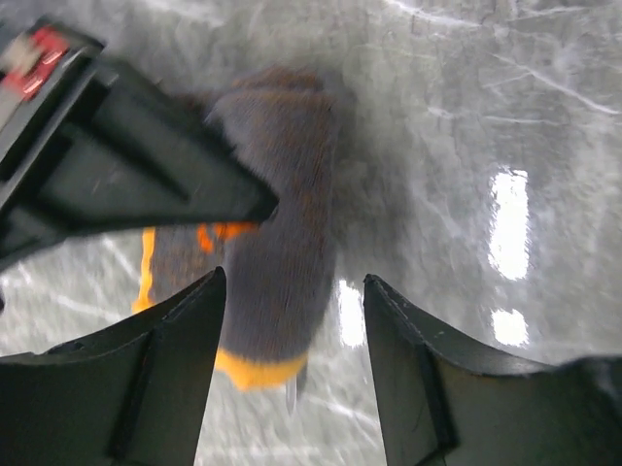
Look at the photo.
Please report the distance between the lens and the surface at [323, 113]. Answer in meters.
0.153 m

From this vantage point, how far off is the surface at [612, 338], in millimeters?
167 mm

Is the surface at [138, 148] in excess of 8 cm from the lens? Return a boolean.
True

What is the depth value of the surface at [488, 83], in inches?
6.3 in

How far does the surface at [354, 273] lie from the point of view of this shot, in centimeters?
19.1 cm

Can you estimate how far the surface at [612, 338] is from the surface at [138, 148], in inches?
8.4 in

